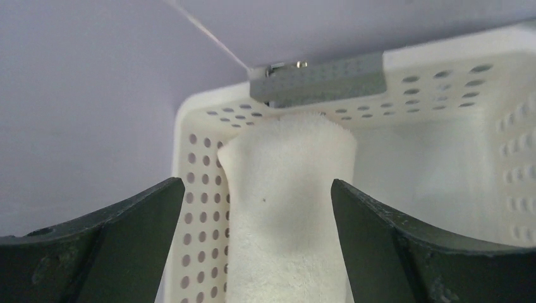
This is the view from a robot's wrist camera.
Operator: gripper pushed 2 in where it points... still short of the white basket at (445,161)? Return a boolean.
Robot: false
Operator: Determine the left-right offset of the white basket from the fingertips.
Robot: Roughly 5 in to the right for the white basket.
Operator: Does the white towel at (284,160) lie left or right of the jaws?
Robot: I'd say right.
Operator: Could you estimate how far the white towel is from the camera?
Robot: 7 in, roughly.
